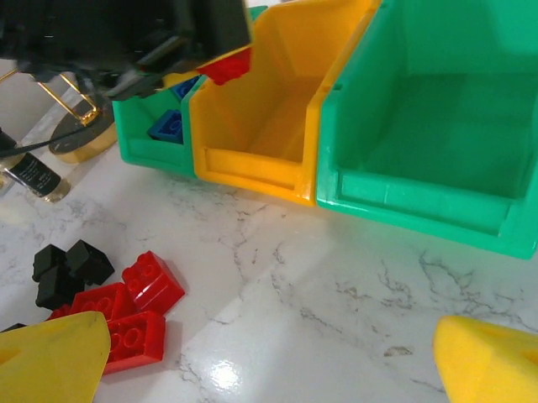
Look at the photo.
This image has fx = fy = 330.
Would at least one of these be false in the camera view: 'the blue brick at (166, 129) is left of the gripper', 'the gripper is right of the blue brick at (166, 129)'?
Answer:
no
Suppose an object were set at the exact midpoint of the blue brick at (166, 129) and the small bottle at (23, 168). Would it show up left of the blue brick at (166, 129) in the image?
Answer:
yes
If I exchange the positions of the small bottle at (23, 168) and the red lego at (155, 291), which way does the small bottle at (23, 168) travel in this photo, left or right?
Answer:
right
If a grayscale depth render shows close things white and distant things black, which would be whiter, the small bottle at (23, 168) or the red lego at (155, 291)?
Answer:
the red lego
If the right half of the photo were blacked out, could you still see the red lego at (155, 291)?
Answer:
yes
